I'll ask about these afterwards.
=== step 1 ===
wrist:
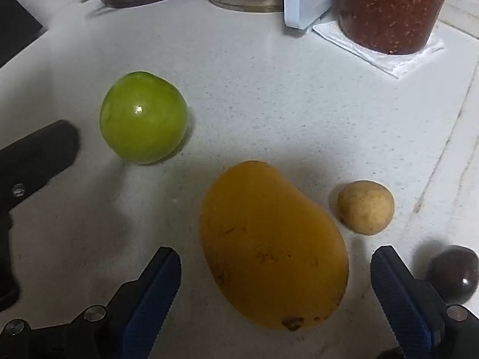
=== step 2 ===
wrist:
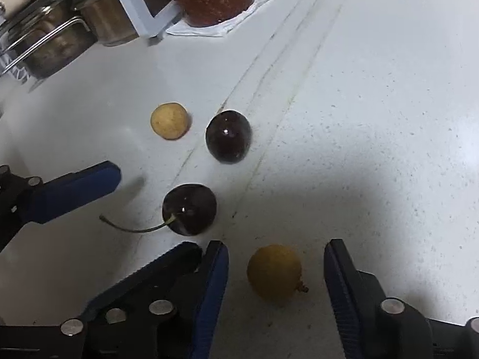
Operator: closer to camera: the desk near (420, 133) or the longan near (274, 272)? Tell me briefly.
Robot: the longan
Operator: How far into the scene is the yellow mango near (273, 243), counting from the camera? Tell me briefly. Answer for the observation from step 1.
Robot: Around 100 mm.
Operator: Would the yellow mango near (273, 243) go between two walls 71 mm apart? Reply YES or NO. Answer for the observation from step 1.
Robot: YES
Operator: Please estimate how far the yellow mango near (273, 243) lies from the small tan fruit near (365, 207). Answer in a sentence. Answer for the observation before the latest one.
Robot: It comes to 52 mm.
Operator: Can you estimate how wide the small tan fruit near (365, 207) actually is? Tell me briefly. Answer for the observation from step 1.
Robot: Approximately 28 mm.
